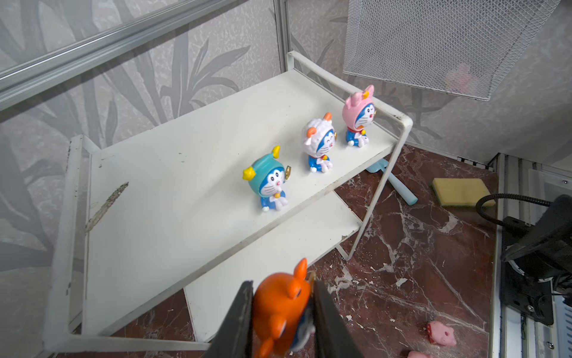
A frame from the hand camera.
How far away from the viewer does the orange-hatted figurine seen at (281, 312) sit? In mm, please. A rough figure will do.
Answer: 75 mm
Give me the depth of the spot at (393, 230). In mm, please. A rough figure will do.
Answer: 491 mm
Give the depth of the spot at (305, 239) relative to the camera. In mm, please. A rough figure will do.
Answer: 332 mm
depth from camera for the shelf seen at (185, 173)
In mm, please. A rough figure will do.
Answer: 205 mm
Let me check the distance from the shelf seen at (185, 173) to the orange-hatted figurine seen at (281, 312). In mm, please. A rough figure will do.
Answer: 172 mm
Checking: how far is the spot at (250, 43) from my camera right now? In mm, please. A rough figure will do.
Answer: 621 mm
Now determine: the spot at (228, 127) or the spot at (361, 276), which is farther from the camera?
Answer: the spot at (361, 276)
